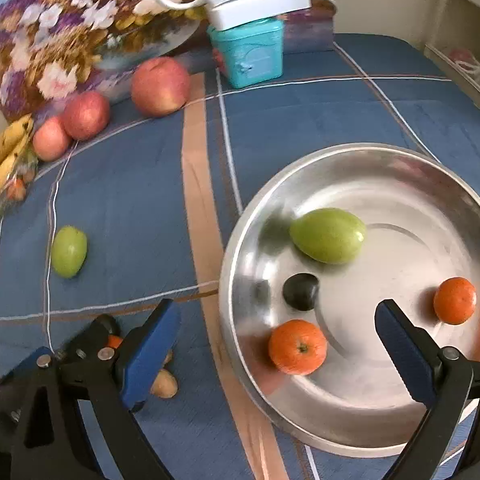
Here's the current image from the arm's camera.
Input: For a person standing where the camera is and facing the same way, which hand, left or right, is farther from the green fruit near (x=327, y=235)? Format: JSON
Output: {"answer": "left"}
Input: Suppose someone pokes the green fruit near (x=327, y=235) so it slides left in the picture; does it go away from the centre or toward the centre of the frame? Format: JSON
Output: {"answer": "toward the centre"}
